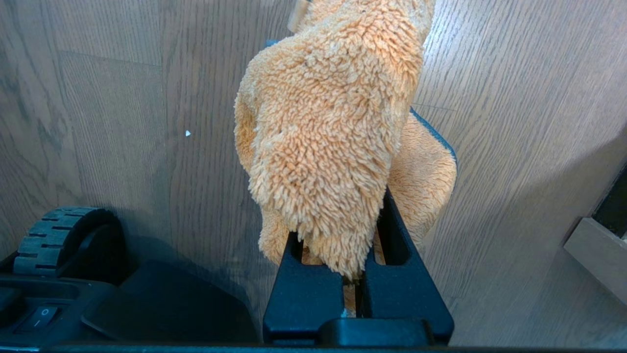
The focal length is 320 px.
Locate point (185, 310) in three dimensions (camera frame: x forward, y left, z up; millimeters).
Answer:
(452, 187, -187)

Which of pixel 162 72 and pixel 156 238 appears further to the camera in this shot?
pixel 156 238

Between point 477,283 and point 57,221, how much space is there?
1.993ft

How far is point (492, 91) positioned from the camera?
388mm

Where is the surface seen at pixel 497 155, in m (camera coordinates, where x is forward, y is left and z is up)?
(0.420, -0.244, 0.033)

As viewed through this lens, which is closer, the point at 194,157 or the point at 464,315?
the point at 194,157

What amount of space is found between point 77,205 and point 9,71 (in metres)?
0.198

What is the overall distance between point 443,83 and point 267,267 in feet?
1.234

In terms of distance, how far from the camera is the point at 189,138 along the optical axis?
42.6cm

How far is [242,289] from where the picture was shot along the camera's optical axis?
0.536 meters

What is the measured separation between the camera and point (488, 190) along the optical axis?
0.438 meters

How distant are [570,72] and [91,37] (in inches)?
22.91

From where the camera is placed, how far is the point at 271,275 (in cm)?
52.4

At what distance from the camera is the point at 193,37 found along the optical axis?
1.217ft

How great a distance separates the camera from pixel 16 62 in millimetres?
392

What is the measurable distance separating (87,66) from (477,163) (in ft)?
1.716

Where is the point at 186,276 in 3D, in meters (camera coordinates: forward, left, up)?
(0.512, 0.210, -0.158)

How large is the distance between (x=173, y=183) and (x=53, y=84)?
193 millimetres

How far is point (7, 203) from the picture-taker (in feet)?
1.583

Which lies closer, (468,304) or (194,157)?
(194,157)

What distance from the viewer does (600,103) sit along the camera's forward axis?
0.387 metres
